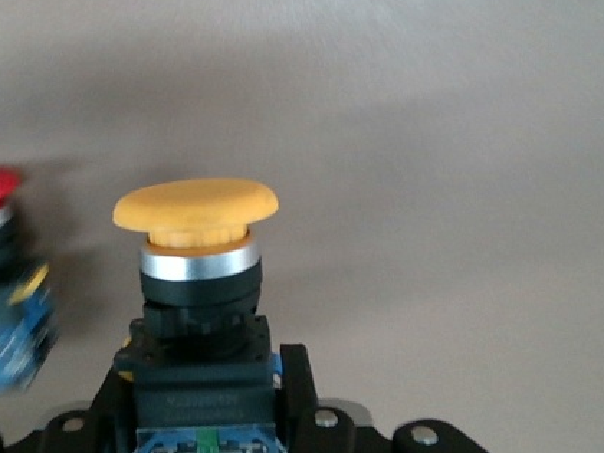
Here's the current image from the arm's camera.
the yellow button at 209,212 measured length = 3.9 cm.
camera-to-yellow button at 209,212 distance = 13.2 cm.
